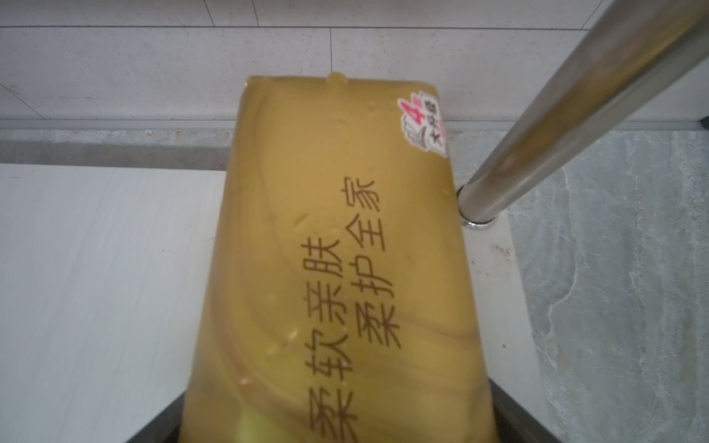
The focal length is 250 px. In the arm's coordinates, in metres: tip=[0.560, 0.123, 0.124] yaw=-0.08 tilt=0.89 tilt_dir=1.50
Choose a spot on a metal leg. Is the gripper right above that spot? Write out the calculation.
Metal leg: at (556, 115)
Spot straight below the gripper: (344, 376)
Gap right in the picture ≈ 0.076 m
Gap up in the picture ≈ 0.081 m
Picture right, in the arm's axes = (cos(yaw), sin(yaw)) = (cos(-0.08), sin(-0.08)) = (0.997, -0.080)
Picture up, in the arm's axes = (-sin(yaw), cos(yaw)) = (0.080, 0.997)
Move = gap right × picture right + gap up × picture up = 0.076 × (0.997, -0.080) + 0.081 × (0.080, 0.997) = (0.082, 0.075) m
Target = tip + move = (0.560, 0.123) + (0.082, 0.075) = (0.642, 0.198) m
Length of the move = √(0.082² + 0.075²) = 0.111 m
Lined up (within 0.02 m)? 0.111 ≥ 0.02, so no
